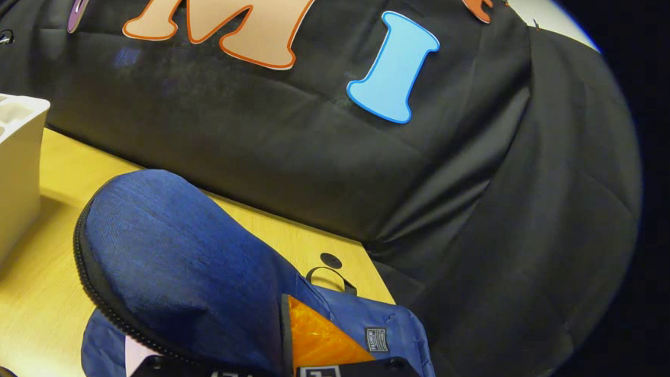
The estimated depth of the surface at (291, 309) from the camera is twelve centimetres.
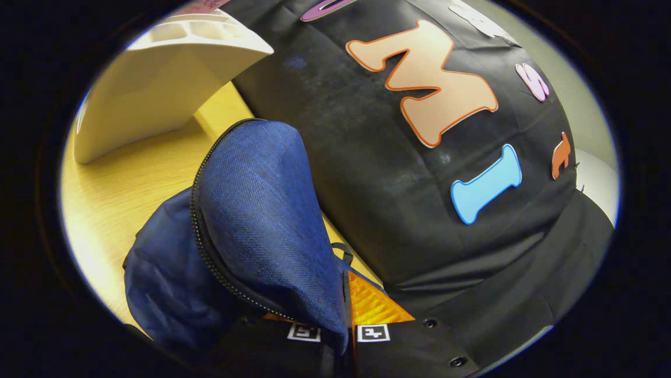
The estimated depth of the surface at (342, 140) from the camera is forty-two centimetres.
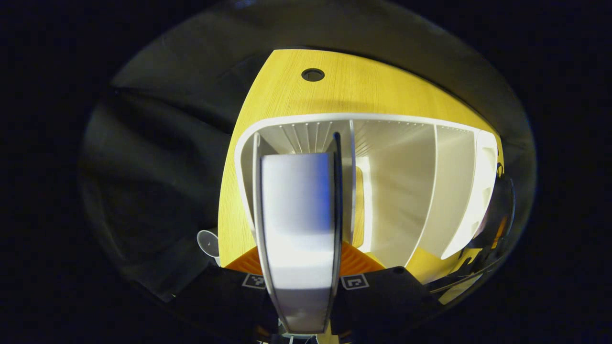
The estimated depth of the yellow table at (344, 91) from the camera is twenty-eight centimetres.
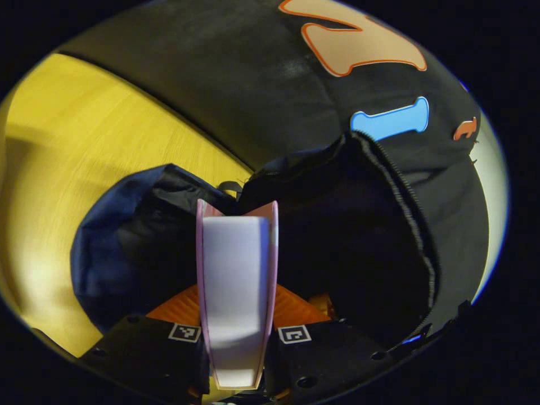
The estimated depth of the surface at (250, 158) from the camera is forty-nine centimetres.
